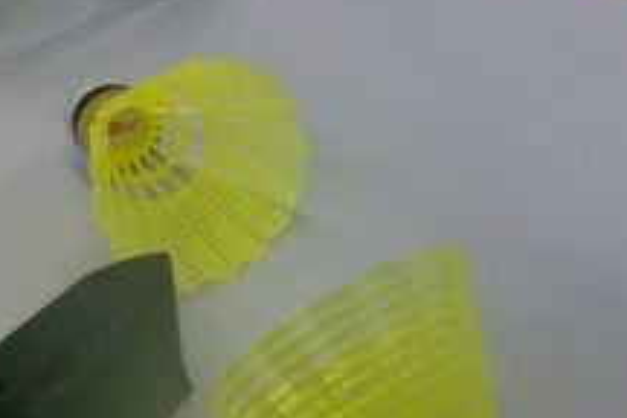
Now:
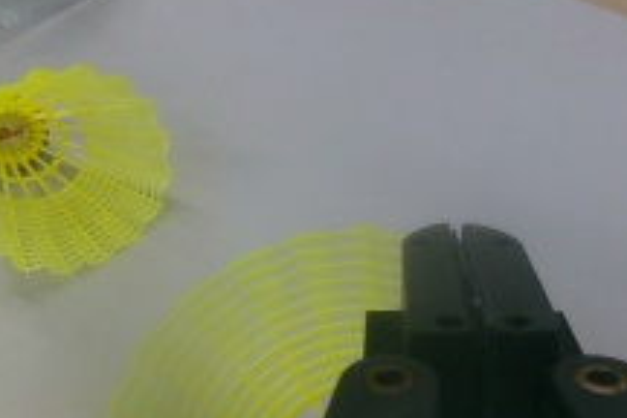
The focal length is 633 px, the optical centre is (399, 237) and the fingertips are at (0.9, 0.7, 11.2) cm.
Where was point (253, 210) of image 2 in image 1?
[386, 229]
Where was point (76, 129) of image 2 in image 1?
[198, 128]
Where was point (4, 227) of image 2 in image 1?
[126, 233]
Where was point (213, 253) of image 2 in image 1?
[347, 276]
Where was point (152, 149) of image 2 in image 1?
[284, 156]
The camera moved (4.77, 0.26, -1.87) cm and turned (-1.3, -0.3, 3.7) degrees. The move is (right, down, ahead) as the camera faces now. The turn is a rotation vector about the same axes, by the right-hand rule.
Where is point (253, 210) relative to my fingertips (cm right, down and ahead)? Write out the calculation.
Match in image 1: (386, 229)
Lens distortion: small
With the camera's turn undone = (386, 229) rotated by (1.3, 0.3, -3.7) degrees = (388, 215)
Parallax in x = 388 − 253 = 135 px
Pixels from centre = 388 − 399 = -11 px
Depth = (focal length × move right − pixels from centre × move ahead) / parallax = (633 × 4.77 − (-11) × (-1.87)) / 135 = (3019.41 − 20.57) / 135 = 2998.84 / 135 = 22.2 cm
Right of the camera = (x − centre x) × depth / focal length = (253 − 399) × 22.2 / 633 = -5.1 cm
Down from the camera = (y − centre y) × depth / focal length = (210 − 237) × 22.2 / 633 = -0.9 cm
Offset = (right, down, depth) − fingertips = (-5.1, -0.9, 22.2) − (0.9, 0.7, 11.2) = (-6.0, -1.6, 11.0) cm
Between the fingers? no
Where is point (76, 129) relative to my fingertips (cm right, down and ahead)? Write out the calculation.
Match in image 1: (198, 128)
Lens distortion: small
With the camera's turn undone = (198, 128) rotated by (1.3, 0.3, -3.7) degrees = (194, 127)
Parallax in x = 194 − 76 = 118 px
Pixels from centre = 194 − 399 = -205 px
Depth = (focal length × move right − pixels from centre × move ahead) / parallax = (633 × 4.77 − (-205) × (-1.87)) / 118 = (3019.41 − 383.35) / 118 = 2636.06 / 118 = 22.3 cm
Right of the camera = (x − centre x) × depth / focal length = (76 − 399) × 22.3 / 633 = -11.4 cm
Down from the camera = (y − centre y) × depth / focal length = (129 − 237) × 22.3 / 633 = -3.8 cm
Offset = (right, down, depth) − fingertips = (-11.4, -3.8, 22.3) − (0.9, 0.7, 11.2) = (-12.3, -4.5, 11.1) cm
Between the fingers? no
